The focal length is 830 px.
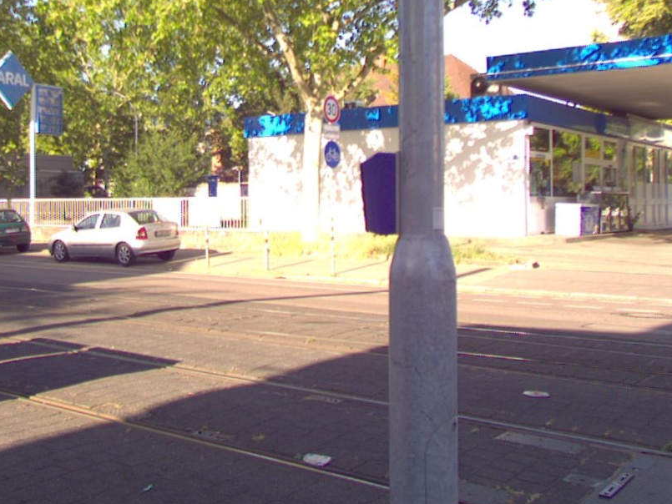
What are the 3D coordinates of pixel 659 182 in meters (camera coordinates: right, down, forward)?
(12.86, -2.84, 36.34)

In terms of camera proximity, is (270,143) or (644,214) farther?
(644,214)

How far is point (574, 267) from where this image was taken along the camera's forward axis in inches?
735

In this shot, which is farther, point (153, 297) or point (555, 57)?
point (555, 57)

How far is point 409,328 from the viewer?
9387 mm

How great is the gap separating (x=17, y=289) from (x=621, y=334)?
890 centimetres

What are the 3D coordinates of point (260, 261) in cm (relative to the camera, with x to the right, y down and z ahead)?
(-194, 24, 2094)

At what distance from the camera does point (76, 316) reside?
9802mm

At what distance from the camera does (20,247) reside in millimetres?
25387

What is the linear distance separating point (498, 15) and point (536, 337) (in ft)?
45.7

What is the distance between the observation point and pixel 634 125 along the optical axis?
32.9 metres

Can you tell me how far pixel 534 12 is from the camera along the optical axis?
21250 millimetres

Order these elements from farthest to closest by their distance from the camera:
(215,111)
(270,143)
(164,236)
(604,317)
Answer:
(215,111) → (270,143) → (164,236) → (604,317)

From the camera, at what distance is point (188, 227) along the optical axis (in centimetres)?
2516

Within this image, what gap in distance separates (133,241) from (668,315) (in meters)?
12.7

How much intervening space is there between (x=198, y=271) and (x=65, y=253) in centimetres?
478

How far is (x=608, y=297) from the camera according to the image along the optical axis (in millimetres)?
14757

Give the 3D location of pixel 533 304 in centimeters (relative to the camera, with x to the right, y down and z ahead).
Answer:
(282, 73, 1294)

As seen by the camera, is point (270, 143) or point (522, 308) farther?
point (270, 143)

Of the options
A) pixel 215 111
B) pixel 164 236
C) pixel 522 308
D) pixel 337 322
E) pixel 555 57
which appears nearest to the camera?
pixel 337 322

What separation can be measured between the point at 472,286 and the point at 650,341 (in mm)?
7486

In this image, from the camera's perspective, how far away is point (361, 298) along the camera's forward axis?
13.4 meters

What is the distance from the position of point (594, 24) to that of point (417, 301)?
55952 mm
